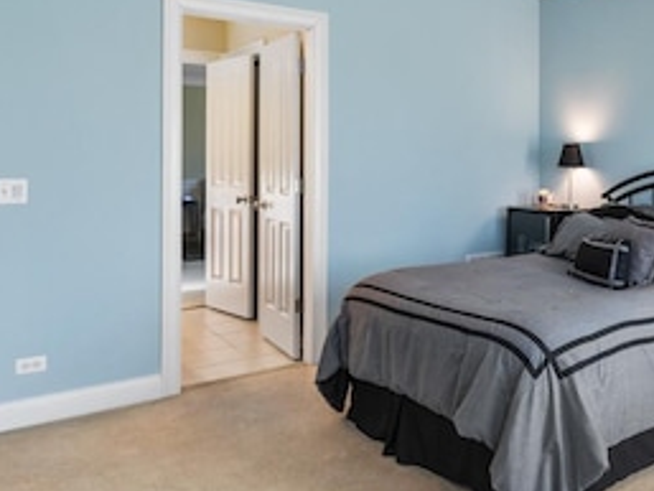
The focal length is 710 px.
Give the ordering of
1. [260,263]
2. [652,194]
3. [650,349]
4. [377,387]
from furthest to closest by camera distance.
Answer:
[260,263] → [652,194] → [377,387] → [650,349]

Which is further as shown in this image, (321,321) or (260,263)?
(260,263)

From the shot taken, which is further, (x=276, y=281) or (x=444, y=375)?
(x=276, y=281)

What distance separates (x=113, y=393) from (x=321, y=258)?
1.28 metres

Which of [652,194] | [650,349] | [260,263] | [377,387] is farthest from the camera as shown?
[260,263]

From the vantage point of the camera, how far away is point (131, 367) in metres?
4.27

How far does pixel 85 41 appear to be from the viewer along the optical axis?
3.95 m

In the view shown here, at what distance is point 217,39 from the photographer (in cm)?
700

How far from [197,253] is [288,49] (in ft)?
17.0

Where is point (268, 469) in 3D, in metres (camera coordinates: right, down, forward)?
(-0.19, 0.91, 3.30)

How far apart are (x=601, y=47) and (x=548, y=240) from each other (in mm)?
1444

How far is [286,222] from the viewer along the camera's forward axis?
492cm

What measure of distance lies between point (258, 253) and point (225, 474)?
8.27ft

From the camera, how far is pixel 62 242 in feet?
13.3

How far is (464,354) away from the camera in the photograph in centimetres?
283

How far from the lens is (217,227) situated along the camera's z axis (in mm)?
6256

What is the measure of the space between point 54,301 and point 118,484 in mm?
1137

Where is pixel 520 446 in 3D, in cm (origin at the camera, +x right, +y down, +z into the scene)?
(67, 69, 248)

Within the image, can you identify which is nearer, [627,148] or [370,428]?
[370,428]

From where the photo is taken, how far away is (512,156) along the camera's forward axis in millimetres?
5250

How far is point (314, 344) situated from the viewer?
188 inches

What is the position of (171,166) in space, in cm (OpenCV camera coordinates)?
(-78, -45, 418)

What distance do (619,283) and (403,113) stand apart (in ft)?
6.79
